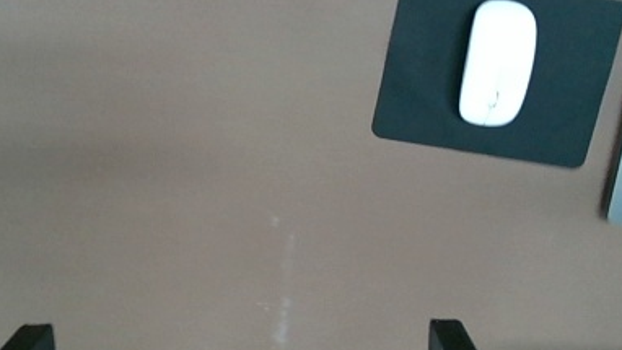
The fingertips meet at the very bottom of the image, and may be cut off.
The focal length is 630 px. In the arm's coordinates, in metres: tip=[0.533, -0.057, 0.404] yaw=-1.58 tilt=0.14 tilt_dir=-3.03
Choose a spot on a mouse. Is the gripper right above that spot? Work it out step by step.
Mouse: at (499, 62)
Going straight down, the gripper lands at: (264, 59)
Offset right in the picture ~ 0.205 m
Offset up in the picture ~ -0.006 m
Picture right, in the arm's axes = (cos(yaw), sin(yaw)) = (cos(-1.58), sin(-1.58)) = (-0.009, -1.000)
Picture up, in the arm's axes = (-sin(yaw), cos(yaw)) = (1.000, -0.009)
Move = offset right * picture right + offset up * picture up = 0.205 * (-0.009, -1.000) + (-0.006) * (1.000, -0.009) = (-0.008, -0.205) m
New position = tip + move = (0.533, -0.057) + (-0.008, -0.205) = (0.525, -0.262) m
Length of the move = sqrt((-0.008)**2 + (-0.205)**2) = 0.205 m
Lined up (within 0.02 m)? 0.205 >= 0.02, so no
